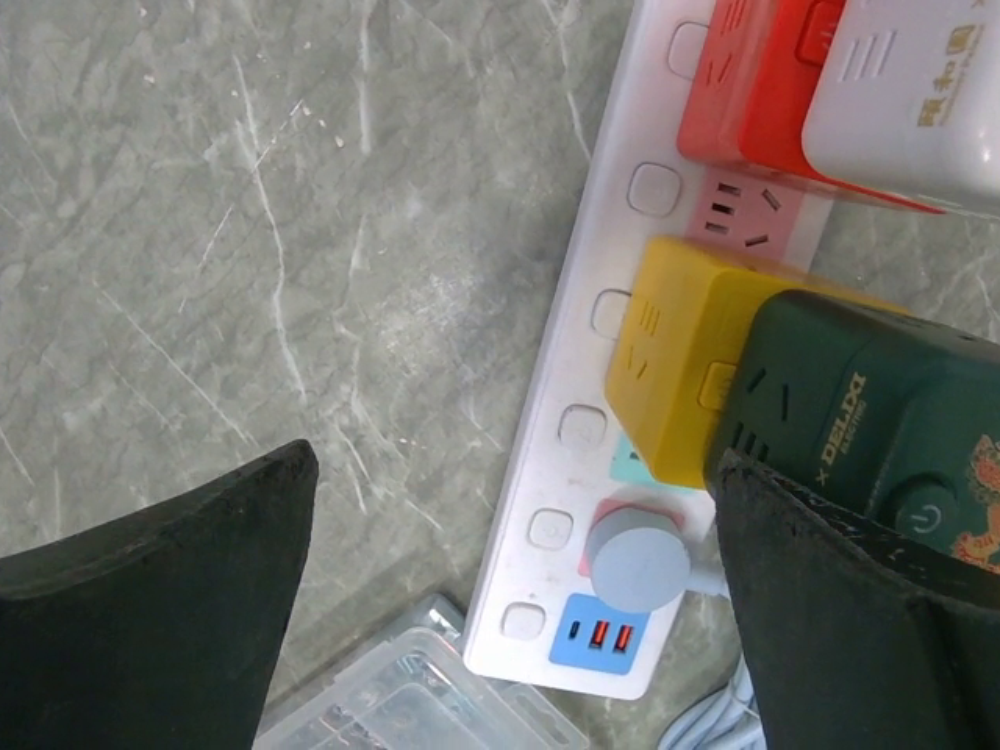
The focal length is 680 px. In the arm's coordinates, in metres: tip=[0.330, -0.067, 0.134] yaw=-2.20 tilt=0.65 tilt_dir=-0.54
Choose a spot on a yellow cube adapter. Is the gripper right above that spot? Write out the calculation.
Yellow cube adapter: pixel (703, 288)
Where the gripper would land: (545, 366)
Gap right in the picture ≈ 0.043 m
Gap up in the picture ≈ 0.035 m
Picture right, in the arm's axes = (cos(yaw), sin(yaw)) = (cos(-2.20), sin(-2.20)) = (-0.589, -0.808)
Picture up, in the arm's axes = (-sin(yaw), cos(yaw)) = (0.808, -0.589)
Move = gap right × picture right + gap up × picture up = 0.043 × (-0.589, -0.808) + 0.035 × (0.808, -0.589) = (0.003, -0.055) m
Target = tip + move = (0.330, -0.067) + (0.003, -0.055) = (0.333, -0.122) m
Length of the move = √(0.003² + (-0.055)²) = 0.055 m
Lined up (within 0.02 m)? 0.055 ≥ 0.02, so no
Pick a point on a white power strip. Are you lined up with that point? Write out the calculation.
White power strip: pixel (575, 477)
Where the gripper would land: (545, 366)
Gap right in the picture ≈ 0.011 m
Gap up in the picture ≈ -0.043 m
Picture right, in the arm's axes = (cos(yaw), sin(yaw)) = (cos(-2.20), sin(-2.20)) = (-0.589, -0.808)
Picture up, in the arm's axes = (-sin(yaw), cos(yaw)) = (0.808, -0.589)
Move = gap right × picture right + gap up × picture up = 0.011 × (-0.589, -0.808) + (-0.043) × (0.808, -0.589) = (-0.041, 0.016) m
Target = tip + move = (0.330, -0.067) + (-0.041, 0.016) = (0.289, -0.051) m
Length of the move = √((-0.041)² + 0.016²) = 0.044 m
Lined up (within 0.02 m)? 0.044 ≥ 0.02, so no
